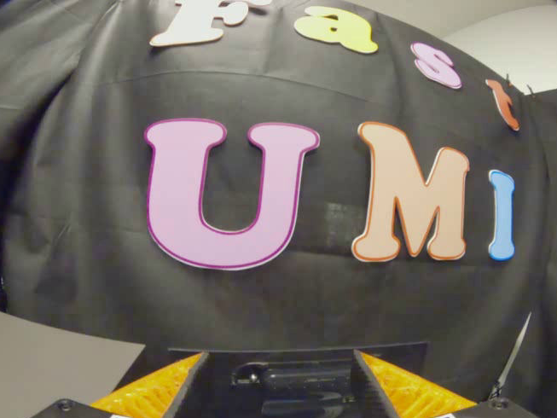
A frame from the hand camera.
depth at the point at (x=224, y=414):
25 centimetres
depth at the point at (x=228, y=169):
47 centimetres
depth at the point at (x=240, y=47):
51 centimetres
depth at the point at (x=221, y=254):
45 centimetres
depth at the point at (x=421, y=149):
54 centimetres
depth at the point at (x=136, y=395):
8 centimetres
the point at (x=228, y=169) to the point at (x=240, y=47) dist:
33 centimetres
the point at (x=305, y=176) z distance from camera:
48 centimetres
